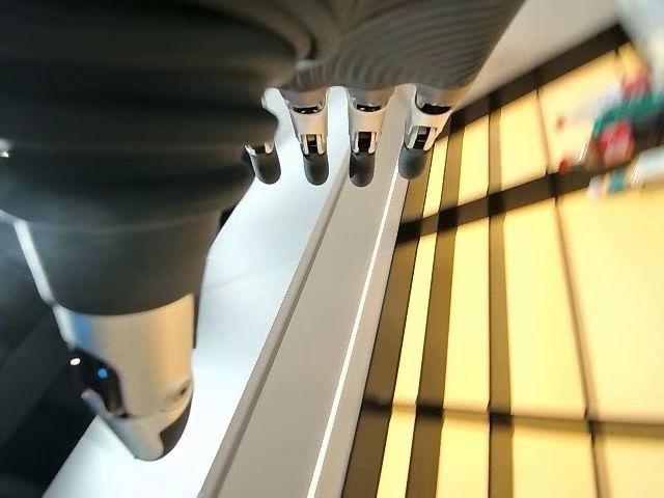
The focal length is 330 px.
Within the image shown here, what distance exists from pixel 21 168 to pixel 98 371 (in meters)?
0.079

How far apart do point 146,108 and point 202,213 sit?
0.075ft

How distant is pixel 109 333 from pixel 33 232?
0.048 metres

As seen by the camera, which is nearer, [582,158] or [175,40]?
[175,40]

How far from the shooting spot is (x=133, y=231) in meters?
0.069

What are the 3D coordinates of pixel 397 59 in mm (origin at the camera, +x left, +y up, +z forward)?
(-24, 62, 98)

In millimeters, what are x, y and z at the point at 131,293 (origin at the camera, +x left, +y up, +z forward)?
(50, -8, 88)

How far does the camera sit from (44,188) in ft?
0.203

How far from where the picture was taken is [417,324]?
0.791 meters

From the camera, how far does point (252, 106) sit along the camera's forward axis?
7.2cm

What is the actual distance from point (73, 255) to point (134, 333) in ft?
0.162

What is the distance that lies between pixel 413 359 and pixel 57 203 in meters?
0.771

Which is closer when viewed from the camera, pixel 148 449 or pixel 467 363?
pixel 148 449

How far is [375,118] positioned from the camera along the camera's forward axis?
0.504 feet

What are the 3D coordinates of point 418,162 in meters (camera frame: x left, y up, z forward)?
(-0.051, 0.052, 0.165)

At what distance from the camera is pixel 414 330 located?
30.97 inches

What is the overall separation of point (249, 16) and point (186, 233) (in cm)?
4.5

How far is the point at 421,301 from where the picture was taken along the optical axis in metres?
0.818

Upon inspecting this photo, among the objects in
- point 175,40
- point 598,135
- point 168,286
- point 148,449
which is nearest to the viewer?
point 175,40

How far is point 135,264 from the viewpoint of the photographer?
78 mm

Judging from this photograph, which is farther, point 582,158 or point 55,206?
point 582,158

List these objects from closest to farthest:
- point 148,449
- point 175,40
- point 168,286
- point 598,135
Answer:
point 175,40 < point 168,286 < point 148,449 < point 598,135

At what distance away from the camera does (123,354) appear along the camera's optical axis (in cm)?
11.8
